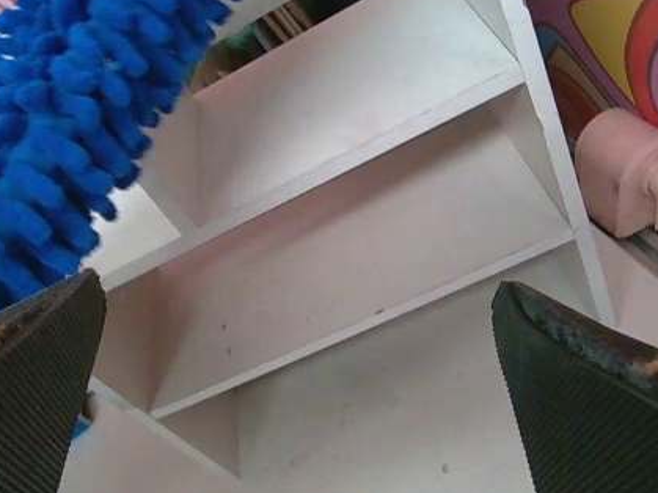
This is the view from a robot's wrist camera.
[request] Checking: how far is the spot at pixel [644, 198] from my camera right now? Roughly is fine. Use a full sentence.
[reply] The distance between the camera and the spot at pixel [644, 198] comes out to 48 cm.
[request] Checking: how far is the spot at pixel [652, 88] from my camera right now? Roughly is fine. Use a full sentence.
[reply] The distance between the camera and the spot at pixel [652, 88] comes out to 45 cm.
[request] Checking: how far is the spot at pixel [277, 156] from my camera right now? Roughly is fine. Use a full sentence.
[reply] The distance between the camera and the spot at pixel [277, 156] comes out to 34 cm.
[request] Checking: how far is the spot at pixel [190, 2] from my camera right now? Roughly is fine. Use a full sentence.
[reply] The distance between the camera and the spot at pixel [190, 2] comes out to 21 cm.
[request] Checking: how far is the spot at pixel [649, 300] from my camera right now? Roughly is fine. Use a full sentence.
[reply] The distance between the camera and the spot at pixel [649, 300] comes out to 46 cm.
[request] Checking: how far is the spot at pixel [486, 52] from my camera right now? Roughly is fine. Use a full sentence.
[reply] The distance between the camera and the spot at pixel [486, 52] comes out to 31 cm.
